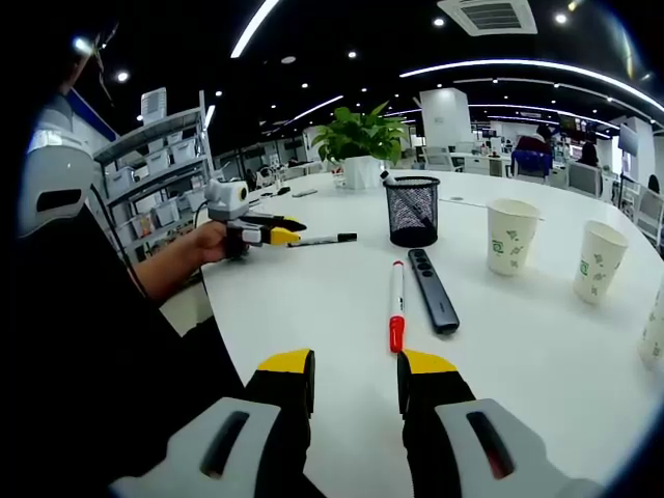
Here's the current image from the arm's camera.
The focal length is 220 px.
Input: Note to self: check how much farther the point at column 292, row 328 is from the camera than the point at column 328, row 362. Report lengths in centimeters.
Output: 4.3
Input: Note to self: check how much farther the point at column 451, row 89 is from the camera than the point at column 176, row 162. Report lengths in centimeters.
Output: 201.8
Input: Note to self: check how much farther the point at column 286, row 153 is from the camera than the point at column 495, row 382. Report lengths in centimeters.
Output: 543.1
Input: Range to the point at column 323, row 192? Report lengths in centimeters.
Output: 87.0
Input: What's the spatial distance between the point at column 451, row 89 and the point at column 328, row 362? Report lengths in centimeters.
Output: 592.2
